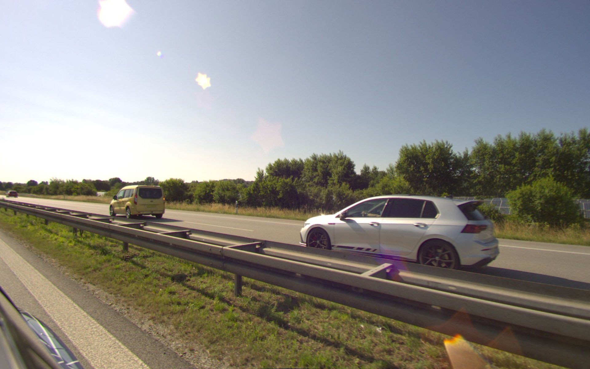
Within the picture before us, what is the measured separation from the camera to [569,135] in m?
53.7

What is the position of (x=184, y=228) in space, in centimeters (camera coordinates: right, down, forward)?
(-441, 183, 1282)

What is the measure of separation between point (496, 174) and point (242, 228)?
64.5 metres

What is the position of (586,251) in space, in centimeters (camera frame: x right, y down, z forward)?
(404, 91, 419)

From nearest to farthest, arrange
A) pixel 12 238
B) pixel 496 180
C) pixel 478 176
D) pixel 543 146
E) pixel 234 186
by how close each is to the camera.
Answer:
pixel 12 238, pixel 234 186, pixel 543 146, pixel 496 180, pixel 478 176

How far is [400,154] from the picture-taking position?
78132mm

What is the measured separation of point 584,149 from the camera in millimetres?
52210

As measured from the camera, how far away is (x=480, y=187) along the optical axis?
63888mm

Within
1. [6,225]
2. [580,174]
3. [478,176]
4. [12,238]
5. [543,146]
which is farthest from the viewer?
[478,176]

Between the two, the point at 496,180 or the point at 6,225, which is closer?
the point at 6,225

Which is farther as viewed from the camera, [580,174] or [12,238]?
[580,174]

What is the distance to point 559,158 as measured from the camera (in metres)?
53.4

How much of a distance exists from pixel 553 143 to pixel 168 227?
68620 mm

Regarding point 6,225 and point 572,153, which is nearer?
point 6,225

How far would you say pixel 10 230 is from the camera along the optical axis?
1125 centimetres

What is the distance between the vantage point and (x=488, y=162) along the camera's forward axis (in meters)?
62.5

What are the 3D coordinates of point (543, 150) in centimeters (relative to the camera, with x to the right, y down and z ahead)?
(4619, -588, 5593)

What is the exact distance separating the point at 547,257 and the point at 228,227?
11.5m

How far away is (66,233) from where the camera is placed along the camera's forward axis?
1005cm

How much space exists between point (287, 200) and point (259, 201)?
441 centimetres

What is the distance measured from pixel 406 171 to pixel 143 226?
69842 mm

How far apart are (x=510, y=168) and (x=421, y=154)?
1878cm

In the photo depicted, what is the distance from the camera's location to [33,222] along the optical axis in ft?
42.5
